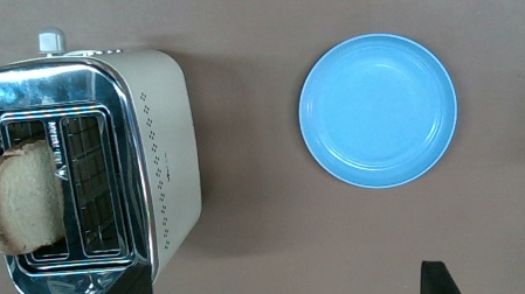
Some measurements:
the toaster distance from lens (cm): 41.6
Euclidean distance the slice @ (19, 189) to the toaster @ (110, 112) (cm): 10.5
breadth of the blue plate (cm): 19.9
